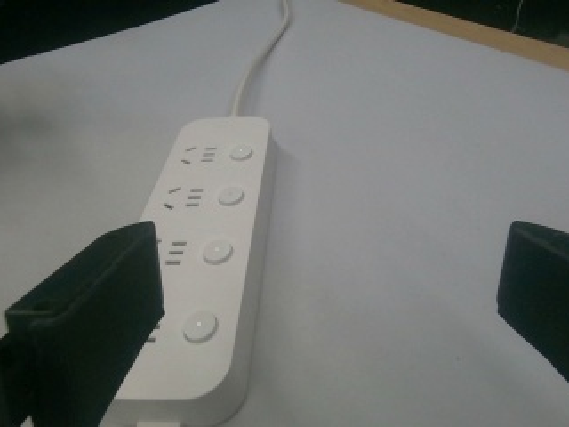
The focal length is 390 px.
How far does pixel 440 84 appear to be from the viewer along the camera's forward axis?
369mm

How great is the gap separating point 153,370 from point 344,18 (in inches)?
19.48

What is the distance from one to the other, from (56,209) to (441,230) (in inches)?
10.59

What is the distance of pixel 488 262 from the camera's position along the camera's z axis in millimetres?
222

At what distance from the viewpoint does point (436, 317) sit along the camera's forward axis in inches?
7.87

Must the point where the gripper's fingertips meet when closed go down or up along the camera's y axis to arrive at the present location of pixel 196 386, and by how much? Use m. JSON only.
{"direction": "down", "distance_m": 0.062}

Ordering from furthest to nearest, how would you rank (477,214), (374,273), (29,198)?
(29,198) > (477,214) > (374,273)

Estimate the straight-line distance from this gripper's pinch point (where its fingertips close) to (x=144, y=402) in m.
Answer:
0.10

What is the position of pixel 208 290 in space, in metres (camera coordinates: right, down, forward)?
(-0.036, 0.037, 0.183)

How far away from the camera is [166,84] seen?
411 millimetres

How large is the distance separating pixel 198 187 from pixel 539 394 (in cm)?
20.4

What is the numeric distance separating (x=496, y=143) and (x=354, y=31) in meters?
0.26

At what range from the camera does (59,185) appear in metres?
0.30

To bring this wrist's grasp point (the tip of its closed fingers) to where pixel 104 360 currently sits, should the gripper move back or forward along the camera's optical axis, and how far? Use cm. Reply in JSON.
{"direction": "back", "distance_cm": 4.6}

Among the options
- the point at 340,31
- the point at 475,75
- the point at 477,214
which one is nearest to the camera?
the point at 477,214

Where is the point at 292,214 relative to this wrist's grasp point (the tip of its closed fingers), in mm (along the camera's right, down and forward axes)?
(-4, -6, 148)

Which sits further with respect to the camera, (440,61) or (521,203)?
(440,61)

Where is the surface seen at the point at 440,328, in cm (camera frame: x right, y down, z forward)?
(7.9, 5.8, 19.6)

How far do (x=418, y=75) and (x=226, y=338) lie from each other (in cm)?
33.0

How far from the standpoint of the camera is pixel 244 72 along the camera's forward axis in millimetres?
405

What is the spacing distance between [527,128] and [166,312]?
1.004ft

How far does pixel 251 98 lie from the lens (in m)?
0.38

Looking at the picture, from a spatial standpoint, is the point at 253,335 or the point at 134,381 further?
the point at 253,335

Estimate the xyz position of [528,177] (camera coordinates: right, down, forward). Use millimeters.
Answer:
(173, -26, 270)

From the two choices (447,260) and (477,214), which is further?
(477,214)

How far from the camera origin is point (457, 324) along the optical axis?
197 millimetres

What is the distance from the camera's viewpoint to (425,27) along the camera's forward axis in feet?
1.53
